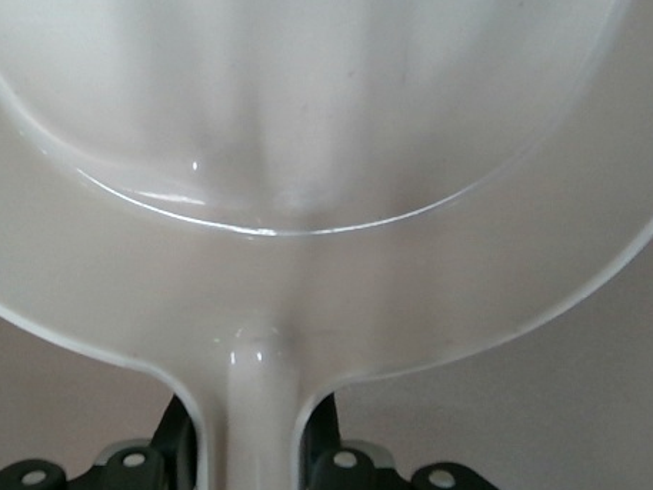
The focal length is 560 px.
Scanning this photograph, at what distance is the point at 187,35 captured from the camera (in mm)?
175

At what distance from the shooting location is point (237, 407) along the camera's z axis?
151 millimetres

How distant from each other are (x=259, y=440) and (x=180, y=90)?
11.4 cm

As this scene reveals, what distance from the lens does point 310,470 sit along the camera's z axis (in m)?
0.128

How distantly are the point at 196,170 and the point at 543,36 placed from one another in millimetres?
122

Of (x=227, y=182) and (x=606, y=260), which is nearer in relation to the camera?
(x=606, y=260)

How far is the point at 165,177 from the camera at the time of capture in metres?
0.193

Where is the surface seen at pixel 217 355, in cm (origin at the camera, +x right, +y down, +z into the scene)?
(-3.2, 3.2, 16.1)

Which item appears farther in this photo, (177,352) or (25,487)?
(177,352)

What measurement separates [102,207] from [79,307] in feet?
0.139

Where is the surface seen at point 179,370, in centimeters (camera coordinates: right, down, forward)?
(-4.1, 3.5, 15.2)

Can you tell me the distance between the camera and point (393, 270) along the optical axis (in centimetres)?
18.4

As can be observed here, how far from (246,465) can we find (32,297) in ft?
0.246

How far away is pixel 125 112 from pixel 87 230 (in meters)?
0.043

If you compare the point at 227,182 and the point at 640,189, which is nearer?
the point at 640,189

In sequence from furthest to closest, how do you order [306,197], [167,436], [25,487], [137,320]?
[306,197], [137,320], [167,436], [25,487]

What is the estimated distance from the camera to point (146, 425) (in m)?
0.252

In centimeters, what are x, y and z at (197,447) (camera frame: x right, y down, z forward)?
(-3.3, 5.2, 14.2)

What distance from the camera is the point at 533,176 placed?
0.588 feet

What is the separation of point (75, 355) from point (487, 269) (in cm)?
18.0

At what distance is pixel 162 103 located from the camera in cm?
18.4

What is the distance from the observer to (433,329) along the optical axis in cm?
16.4

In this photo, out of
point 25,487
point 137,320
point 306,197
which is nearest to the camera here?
point 25,487
